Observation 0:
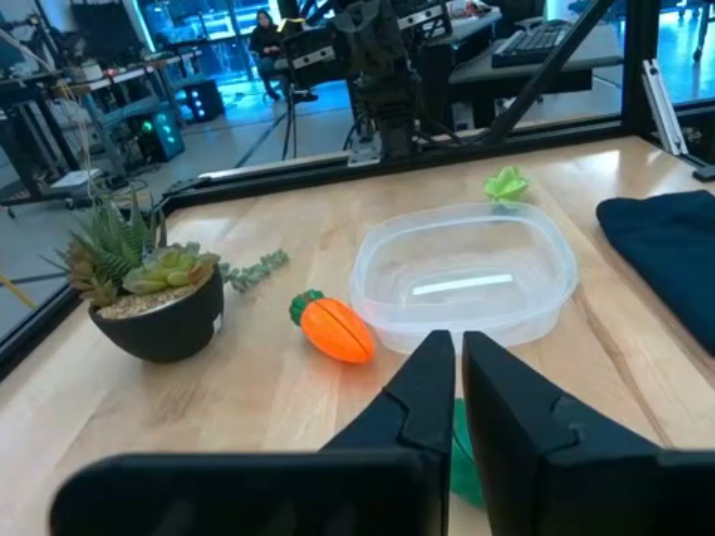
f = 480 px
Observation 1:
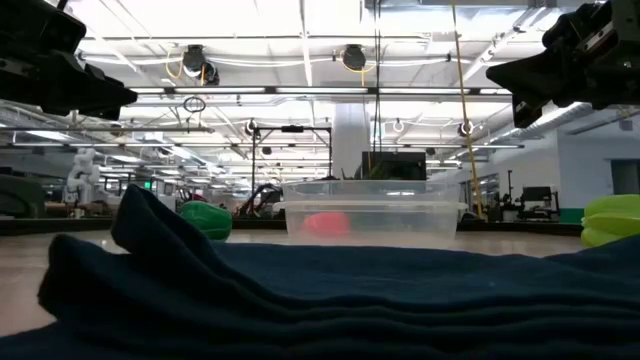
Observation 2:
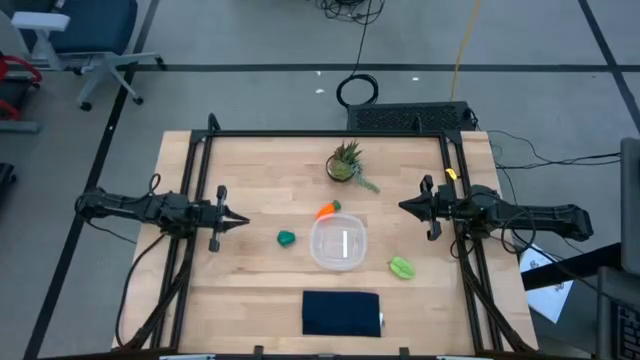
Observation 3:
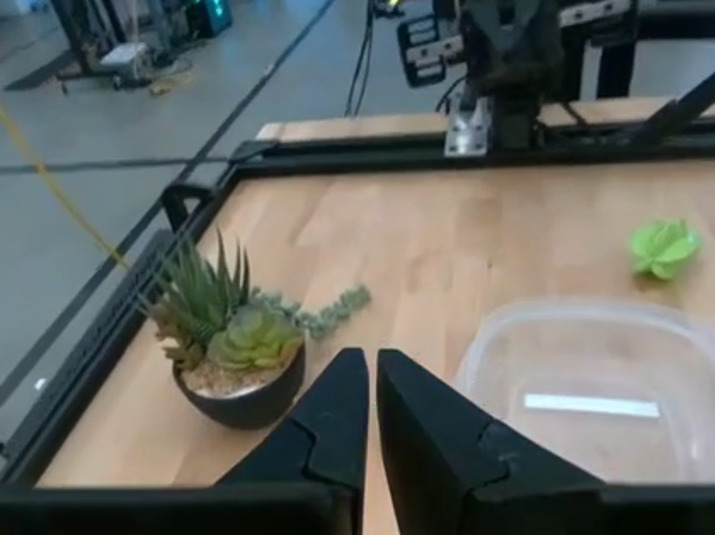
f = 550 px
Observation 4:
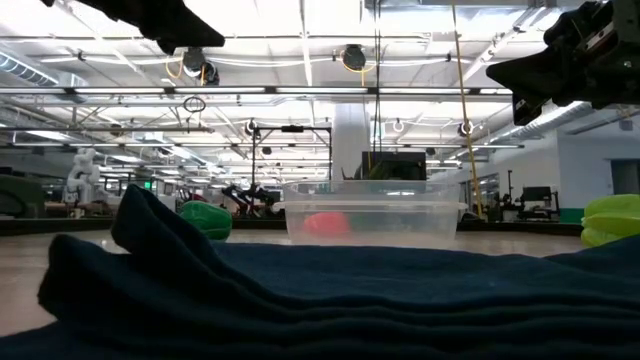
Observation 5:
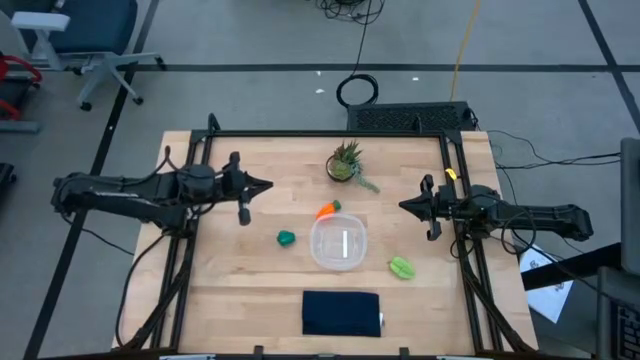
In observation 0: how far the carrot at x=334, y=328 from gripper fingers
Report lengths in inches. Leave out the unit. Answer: 10.0
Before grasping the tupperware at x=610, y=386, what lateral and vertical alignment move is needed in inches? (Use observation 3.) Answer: right: 7.8, then down: 6.0
